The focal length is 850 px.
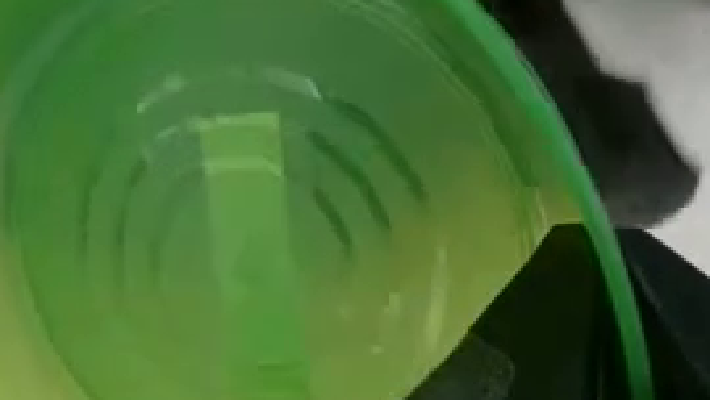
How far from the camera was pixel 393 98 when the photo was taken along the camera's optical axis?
0.128 metres

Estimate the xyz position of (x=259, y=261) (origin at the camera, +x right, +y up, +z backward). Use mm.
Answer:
(-14, -10, -142)

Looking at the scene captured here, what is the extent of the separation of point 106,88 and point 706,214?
0.983 feet

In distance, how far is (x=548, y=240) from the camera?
0.329ft

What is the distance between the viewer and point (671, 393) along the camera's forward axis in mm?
72

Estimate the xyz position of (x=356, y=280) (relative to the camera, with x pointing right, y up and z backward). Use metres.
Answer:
(0.001, -0.013, -0.140)

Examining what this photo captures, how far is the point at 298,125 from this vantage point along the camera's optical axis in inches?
5.30

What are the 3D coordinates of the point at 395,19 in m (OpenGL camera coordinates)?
(0.006, 0.026, -0.122)

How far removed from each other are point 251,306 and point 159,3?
0.049 m

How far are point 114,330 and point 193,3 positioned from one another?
2.22 inches

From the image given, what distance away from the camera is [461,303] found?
13.2 centimetres

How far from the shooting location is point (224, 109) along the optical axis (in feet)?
0.449

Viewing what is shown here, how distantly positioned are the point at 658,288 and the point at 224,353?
0.084 meters

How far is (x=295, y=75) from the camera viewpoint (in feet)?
0.433

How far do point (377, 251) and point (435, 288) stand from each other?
0.036ft

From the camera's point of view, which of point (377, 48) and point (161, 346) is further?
point (161, 346)

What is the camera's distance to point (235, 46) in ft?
0.438

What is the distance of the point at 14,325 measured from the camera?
0.508ft
